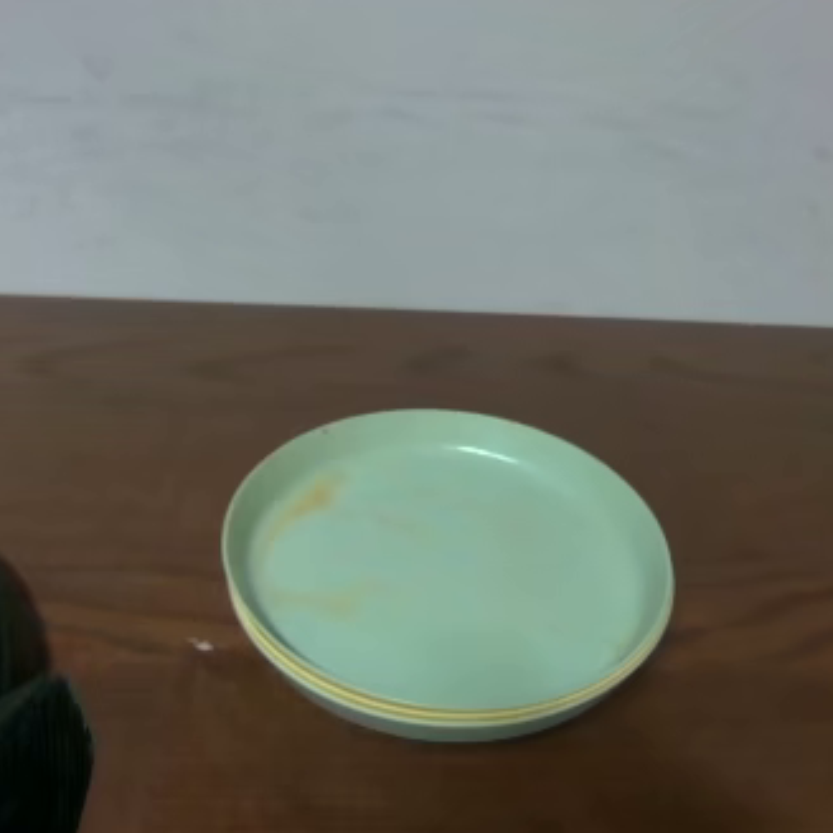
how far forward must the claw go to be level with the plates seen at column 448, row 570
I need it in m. 0.222 m.
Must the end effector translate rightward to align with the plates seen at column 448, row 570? No.
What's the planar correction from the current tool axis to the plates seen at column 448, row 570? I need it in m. Left 0.011 m and down 0.130 m.
